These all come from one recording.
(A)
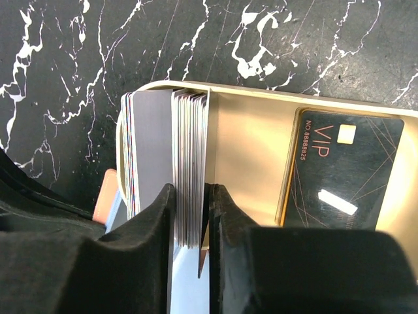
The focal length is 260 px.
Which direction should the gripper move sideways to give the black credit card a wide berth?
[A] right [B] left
[B]
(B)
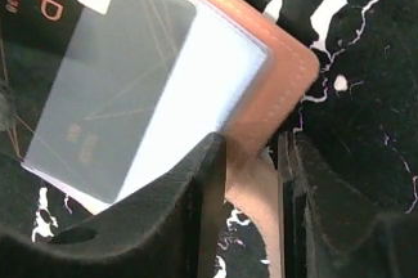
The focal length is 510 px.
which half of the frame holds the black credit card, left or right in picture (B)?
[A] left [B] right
[A]
